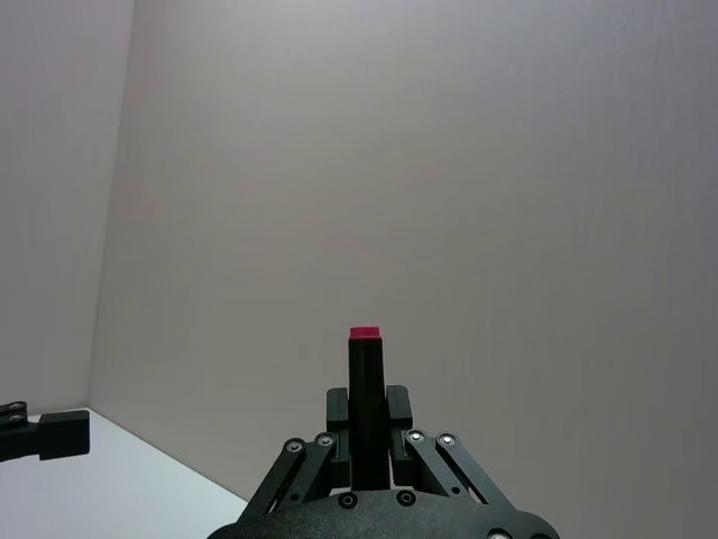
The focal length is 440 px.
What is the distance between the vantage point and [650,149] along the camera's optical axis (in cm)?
32.0

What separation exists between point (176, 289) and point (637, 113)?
58.5cm

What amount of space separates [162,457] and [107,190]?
42.2 cm

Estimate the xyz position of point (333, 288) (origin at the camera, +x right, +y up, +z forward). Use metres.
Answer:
(-0.024, -0.020, 0.481)

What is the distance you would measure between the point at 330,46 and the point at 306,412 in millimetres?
416

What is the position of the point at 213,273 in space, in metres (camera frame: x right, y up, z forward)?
(-0.192, -0.005, 0.595)

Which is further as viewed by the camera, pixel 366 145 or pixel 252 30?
pixel 252 30

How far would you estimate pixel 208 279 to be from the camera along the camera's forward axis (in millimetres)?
600

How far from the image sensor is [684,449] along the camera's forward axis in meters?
0.29

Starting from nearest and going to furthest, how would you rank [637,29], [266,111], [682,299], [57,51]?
[682,299] → [637,29] → [266,111] → [57,51]

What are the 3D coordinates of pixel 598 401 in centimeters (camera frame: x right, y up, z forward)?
(18.1, -9.8, 32.7)

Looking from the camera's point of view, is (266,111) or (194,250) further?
(194,250)

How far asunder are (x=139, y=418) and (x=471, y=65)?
2.176 feet

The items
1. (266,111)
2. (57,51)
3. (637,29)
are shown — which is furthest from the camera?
(57,51)

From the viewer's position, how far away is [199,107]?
2.090ft

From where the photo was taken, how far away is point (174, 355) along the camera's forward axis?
63.3 centimetres

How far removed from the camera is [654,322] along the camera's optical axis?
311mm

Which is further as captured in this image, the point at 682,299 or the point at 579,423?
the point at 579,423

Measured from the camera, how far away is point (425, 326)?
415 millimetres

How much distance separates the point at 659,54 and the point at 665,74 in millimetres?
17

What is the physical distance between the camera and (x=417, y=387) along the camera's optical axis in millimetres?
415

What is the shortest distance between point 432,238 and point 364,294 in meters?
0.09

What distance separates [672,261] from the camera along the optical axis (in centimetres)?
30.7
